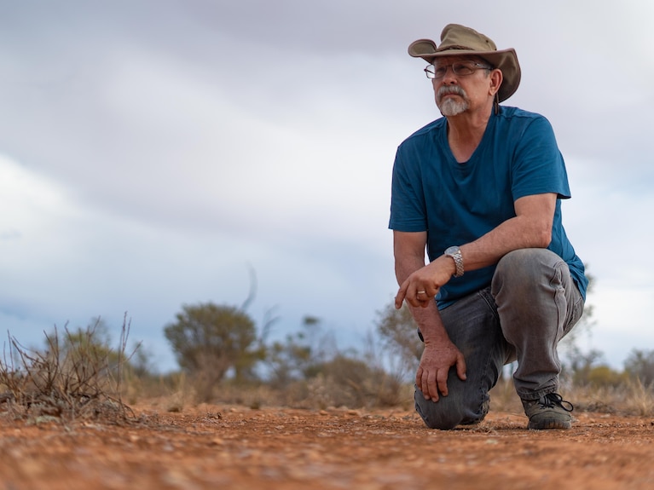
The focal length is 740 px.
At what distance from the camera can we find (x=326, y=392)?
896 centimetres

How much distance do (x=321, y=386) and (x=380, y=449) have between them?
625 cm

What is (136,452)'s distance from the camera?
2224 mm

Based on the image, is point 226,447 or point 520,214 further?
point 520,214

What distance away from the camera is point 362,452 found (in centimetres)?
238

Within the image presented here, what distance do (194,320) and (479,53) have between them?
13525 mm

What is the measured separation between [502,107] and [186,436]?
2874mm

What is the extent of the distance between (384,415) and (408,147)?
250 centimetres

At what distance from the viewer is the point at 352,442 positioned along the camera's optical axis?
2668mm

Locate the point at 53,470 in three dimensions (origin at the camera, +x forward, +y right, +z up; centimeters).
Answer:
(189, -70, -58)

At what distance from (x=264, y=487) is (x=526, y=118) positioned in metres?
3.22

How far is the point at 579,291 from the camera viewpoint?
14.4 ft

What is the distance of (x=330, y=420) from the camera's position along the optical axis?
4867mm

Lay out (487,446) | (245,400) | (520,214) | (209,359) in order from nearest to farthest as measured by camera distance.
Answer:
(487,446) < (520,214) < (245,400) < (209,359)

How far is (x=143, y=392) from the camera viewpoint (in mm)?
10108

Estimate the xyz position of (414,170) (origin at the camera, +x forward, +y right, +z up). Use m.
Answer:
(4.61, 0.54, 0.46)

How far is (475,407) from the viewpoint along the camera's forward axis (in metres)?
4.28

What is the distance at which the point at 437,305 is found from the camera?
4.72 meters

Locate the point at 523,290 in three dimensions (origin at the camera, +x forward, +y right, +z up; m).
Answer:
(3.89, 1.03, -0.24)

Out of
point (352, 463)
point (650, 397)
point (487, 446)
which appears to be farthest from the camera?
point (650, 397)

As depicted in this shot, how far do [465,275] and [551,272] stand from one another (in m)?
0.66

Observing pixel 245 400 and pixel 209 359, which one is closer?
pixel 245 400

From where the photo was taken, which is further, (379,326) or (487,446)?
(379,326)
